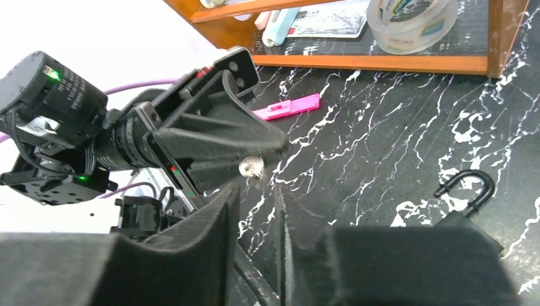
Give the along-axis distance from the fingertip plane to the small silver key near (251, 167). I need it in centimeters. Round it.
2 cm along the approach axis.

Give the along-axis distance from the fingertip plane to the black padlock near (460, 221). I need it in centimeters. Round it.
5 cm along the approach axis.

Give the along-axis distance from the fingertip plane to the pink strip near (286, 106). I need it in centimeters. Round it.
31 cm along the approach axis.

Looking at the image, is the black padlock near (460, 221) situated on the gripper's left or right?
Right, no doubt.

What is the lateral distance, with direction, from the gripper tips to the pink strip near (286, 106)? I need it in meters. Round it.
Around 0.04 m right.

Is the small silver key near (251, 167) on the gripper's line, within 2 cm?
Yep.

